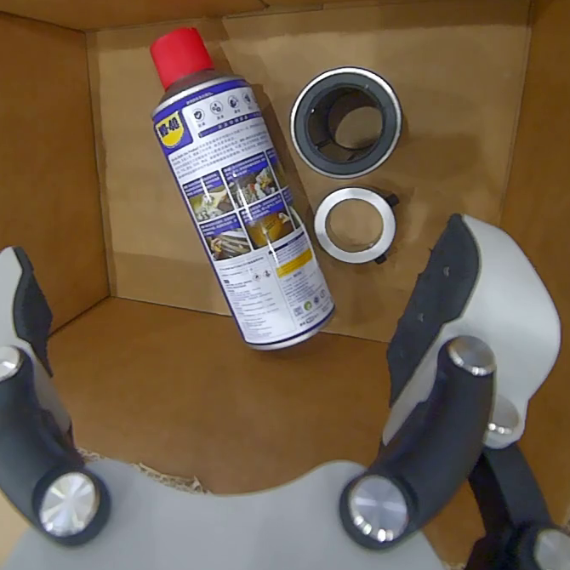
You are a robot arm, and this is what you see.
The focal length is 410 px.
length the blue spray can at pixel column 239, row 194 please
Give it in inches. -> approximately 7.7in
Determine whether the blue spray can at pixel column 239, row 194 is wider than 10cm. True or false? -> false
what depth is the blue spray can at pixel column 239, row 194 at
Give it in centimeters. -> approximately 22.8cm
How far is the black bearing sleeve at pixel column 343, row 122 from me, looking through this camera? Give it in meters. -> approximately 0.255m
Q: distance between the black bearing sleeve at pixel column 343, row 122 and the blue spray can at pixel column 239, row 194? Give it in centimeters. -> approximately 8.5cm
